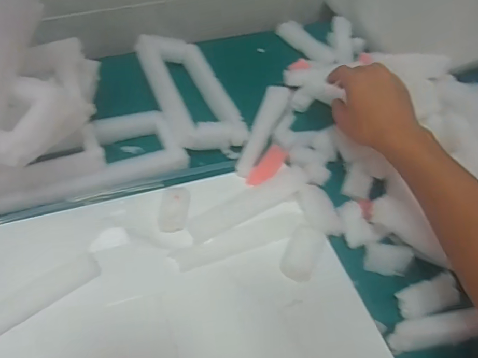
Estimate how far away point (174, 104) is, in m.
0.54
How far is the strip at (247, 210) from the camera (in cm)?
47.2
